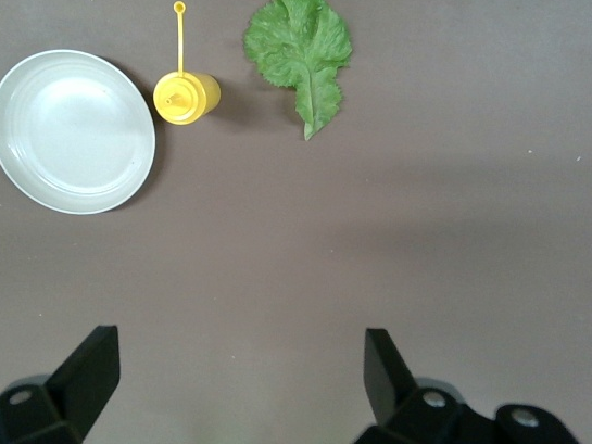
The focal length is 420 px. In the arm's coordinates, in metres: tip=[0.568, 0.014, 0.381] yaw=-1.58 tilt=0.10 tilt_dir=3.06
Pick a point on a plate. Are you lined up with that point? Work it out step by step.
Plate: pixel (71, 121)
Spot straight below the gripper: (263, 168)
Offset right in the image ≈ -0.236 m
Offset up in the image ≈ 0.065 m
Image right, in the arm's axes = (cos(yaw), sin(yaw)) = (cos(-1.58), sin(-1.58)) = (-0.009, -1.000)
Image up, in the arm's axes = (-sin(yaw), cos(yaw)) = (1.000, -0.009)
Move = offset right × image right + offset up × image up = -0.236 × (-0.009, -1.000) + 0.065 × (1.000, -0.009) = (0.067, 0.235) m
Target = tip + move = (0.568, 0.014) + (0.067, 0.235) = (0.635, 0.249) m
Length of the move = √(0.067² + 0.235²) = 0.244 m
Lined up (within 0.02 m)? 0.244 ≥ 0.02, so no
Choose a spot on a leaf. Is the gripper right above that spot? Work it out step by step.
Leaf: pixel (296, 37)
Spot straight below the gripper: (263, 168)
Offset right in the image ≈ 0.041 m
Offset up in the image ≈ 0.156 m
Image right, in the arm's axes = (cos(yaw), sin(yaw)) = (cos(-1.58), sin(-1.58)) = (-0.009, -1.000)
Image up, in the arm's axes = (-sin(yaw), cos(yaw)) = (1.000, -0.009)
Move = offset right × image right + offset up × image up = 0.041 × (-0.009, -1.000) + 0.156 × (1.000, -0.009) = (0.156, -0.042) m
Target = tip + move = (0.568, 0.014) + (0.156, -0.042) = (0.724, -0.028) m
Length of the move = √(0.156² + (-0.042)²) = 0.162 m
Lined up (within 0.02 m)? 0.162 ≥ 0.02, so no
